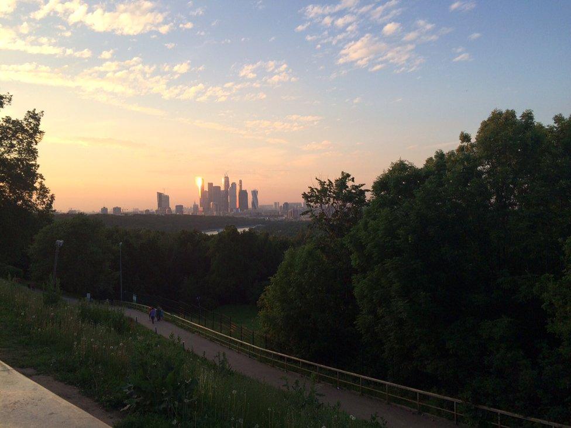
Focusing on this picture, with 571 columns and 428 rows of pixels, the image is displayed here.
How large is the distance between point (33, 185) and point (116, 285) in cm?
3501

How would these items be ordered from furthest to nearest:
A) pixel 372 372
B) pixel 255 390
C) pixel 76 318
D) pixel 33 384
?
1. pixel 372 372
2. pixel 76 318
3. pixel 255 390
4. pixel 33 384

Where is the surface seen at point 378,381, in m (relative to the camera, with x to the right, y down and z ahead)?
(3.16, 5.68, 15.32)

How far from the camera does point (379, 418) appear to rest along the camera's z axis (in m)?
13.5

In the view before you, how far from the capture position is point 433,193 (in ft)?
62.3

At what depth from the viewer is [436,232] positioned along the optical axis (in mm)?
18516

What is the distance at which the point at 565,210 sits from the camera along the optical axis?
17016 mm

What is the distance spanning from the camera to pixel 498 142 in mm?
19391

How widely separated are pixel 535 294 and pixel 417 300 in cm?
418

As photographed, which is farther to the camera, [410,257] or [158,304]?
[158,304]

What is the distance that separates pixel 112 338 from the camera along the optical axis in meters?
8.42

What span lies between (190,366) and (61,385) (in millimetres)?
1858

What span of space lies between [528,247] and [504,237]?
0.94 metres

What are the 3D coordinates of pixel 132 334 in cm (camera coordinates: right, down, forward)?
(-388, 306, 1146)

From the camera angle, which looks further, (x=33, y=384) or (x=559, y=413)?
(x=559, y=413)

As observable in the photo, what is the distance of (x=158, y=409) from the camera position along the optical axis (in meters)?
5.25

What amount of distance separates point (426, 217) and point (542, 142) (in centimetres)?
575

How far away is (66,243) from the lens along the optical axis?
1938 inches

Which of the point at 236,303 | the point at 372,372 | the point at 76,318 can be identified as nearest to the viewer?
the point at 76,318

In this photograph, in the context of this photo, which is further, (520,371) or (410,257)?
(410,257)

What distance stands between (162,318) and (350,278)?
1498cm

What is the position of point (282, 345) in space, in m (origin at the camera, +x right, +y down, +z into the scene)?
(-0.19, 7.73, 26.58)

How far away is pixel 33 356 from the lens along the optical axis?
7.53 m
